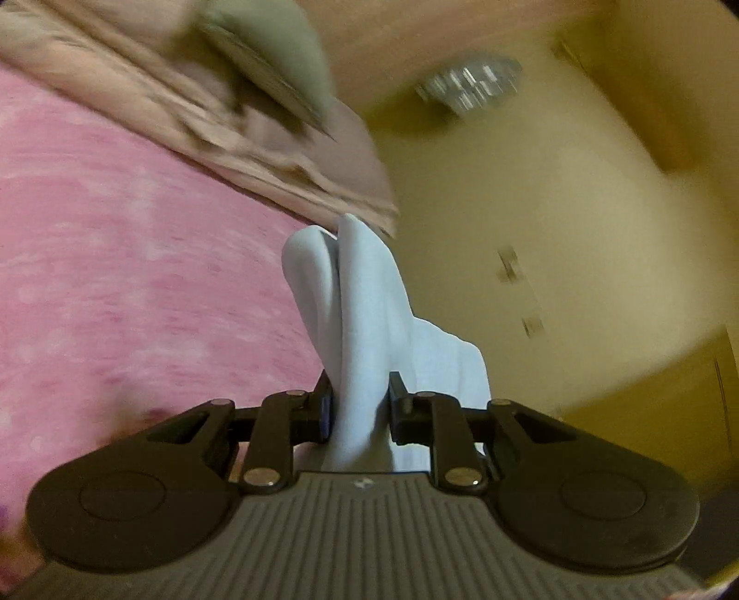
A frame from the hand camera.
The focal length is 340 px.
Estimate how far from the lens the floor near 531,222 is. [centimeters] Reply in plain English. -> From where the picture was taken, the floor near 531,222 is about 169.2 cm away.
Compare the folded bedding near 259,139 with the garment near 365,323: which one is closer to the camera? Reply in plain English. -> Looking at the folded bedding near 259,139 and the garment near 365,323, what sits nearer the lens is the garment.
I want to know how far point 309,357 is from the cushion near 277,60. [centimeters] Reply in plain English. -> Point 309,357 and the cushion near 277,60 are 61.7 cm apart.
